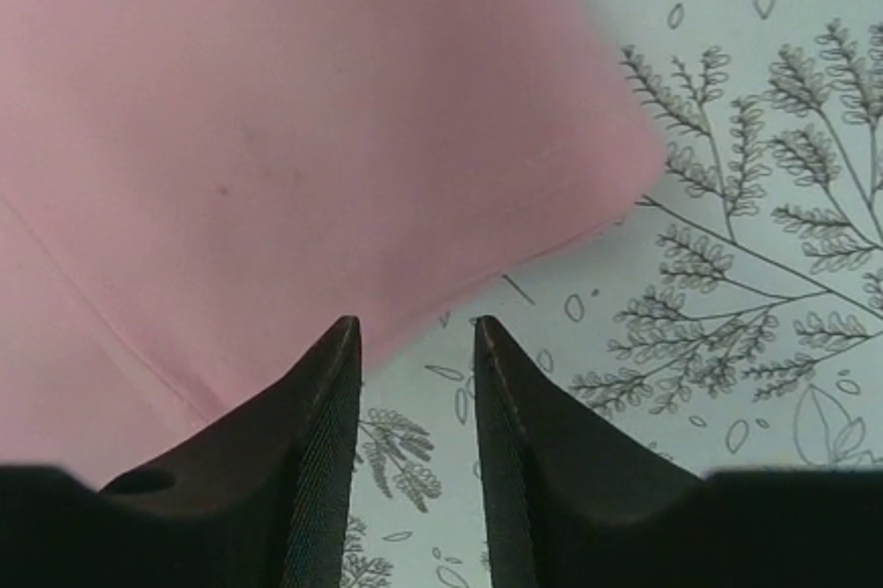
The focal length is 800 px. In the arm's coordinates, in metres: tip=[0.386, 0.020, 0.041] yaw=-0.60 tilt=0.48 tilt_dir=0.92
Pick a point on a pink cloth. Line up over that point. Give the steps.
Pink cloth: at (186, 55)
Where the gripper would land: (414, 267)
Error right in the image ~ -0.044 m
Error up in the image ~ 0.047 m
Image right, in the arm's axes = (cos(yaw), sin(yaw)) = (cos(-0.60), sin(-0.60)) = (0.825, -0.565)
Image up, in the arm's axes = (-sin(yaw), cos(yaw)) = (0.565, 0.825)
Move = error right * image right + error up * image up = -0.044 * (0.825, -0.565) + 0.047 * (0.565, 0.825) = (-0.010, 0.064) m
Goal = tip + move = (0.386, 0.020) + (-0.010, 0.064) = (0.376, 0.084) m
Distance to move = sqrt((-0.010)**2 + 0.064**2) = 0.065 m
Lined up to begin with (within 0.02 m)? 0.065 >= 0.02, so no
